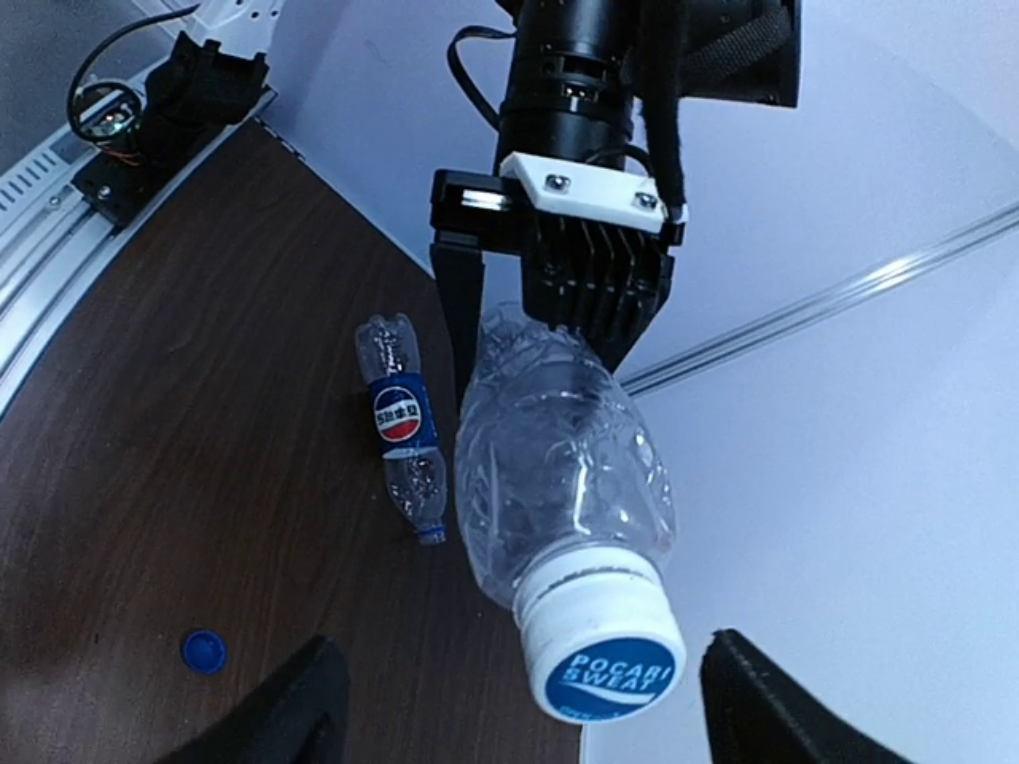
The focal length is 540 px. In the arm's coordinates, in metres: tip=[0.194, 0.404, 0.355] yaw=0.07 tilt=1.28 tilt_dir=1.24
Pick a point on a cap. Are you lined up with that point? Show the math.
Cap: pixel (599, 632)
Spot straight below the gripper: (526, 668)
Offset right in the picture ≈ 0.004 m
Offset up in the picture ≈ 0.006 m
Picture right, in the arm's axes = (cos(yaw), sin(yaw)) = (cos(0.07), sin(0.07)) = (0.998, 0.070)
Picture up, in the arm's axes = (-sin(yaw), cos(yaw)) = (-0.070, 0.998)
Move = offset right × picture right + offset up × picture up = 0.004 × (0.998, 0.070) + 0.006 × (-0.070, 0.998) = (0.004, 0.006) m
New position = tip + move = (0.194, 0.404) + (0.004, 0.006) = (0.198, 0.410) m
Distance to move = √(0.004² + 0.006²) = 0.007 m
Lined up (within 0.02 m)? 0.007 < 0.02, so yes
